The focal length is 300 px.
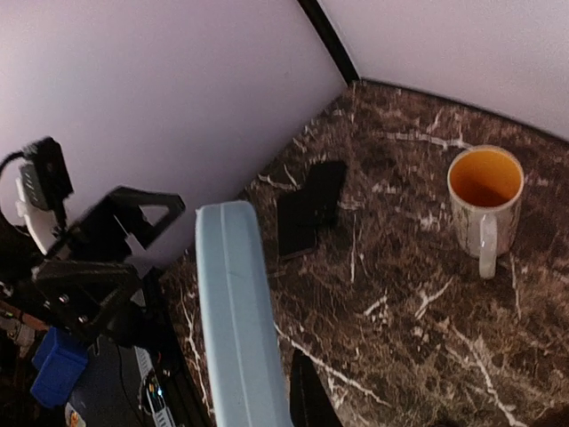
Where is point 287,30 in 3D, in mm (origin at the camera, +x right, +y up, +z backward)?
(27, 433, -631)

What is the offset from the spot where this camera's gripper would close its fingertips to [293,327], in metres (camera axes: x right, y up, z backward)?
(0.026, -0.118, -0.342)

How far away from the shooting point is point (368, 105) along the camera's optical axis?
627mm

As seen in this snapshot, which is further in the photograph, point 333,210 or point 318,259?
point 333,210

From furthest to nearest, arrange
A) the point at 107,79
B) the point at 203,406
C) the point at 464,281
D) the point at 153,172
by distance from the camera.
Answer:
the point at 153,172, the point at 107,79, the point at 203,406, the point at 464,281

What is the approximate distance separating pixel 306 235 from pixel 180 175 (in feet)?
1.073

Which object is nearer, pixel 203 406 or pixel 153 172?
pixel 203 406

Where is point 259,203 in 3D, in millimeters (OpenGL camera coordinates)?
(-36, 23, -644)

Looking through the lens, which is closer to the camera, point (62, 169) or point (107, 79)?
point (62, 169)

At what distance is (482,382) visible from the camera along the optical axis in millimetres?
253

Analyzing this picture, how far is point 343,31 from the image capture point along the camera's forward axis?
625 millimetres

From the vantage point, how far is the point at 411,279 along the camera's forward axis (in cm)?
37.7

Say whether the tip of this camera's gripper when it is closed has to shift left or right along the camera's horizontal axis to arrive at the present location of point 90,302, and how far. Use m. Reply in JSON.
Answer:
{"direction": "left", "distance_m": 0.134}

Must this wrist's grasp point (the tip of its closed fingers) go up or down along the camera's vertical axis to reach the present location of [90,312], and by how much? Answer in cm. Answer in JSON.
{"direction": "down", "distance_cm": 1.9}

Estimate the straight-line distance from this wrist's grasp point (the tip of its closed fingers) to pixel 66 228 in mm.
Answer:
224

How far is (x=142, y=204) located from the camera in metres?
0.256

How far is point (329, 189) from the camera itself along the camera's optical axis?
1.781ft

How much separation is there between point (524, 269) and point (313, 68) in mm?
640

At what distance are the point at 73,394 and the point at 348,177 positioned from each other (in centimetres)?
90.2

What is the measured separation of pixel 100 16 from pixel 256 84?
37.5 cm

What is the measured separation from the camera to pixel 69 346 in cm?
64.8

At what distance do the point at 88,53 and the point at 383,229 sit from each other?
2.035 ft

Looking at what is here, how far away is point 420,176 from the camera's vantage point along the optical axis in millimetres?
456

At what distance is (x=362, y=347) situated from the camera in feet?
1.192

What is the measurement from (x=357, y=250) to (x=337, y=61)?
52.2 cm

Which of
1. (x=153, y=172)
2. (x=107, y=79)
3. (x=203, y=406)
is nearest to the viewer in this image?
(x=203, y=406)

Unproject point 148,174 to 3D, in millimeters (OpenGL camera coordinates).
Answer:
(-279, 86, -622)
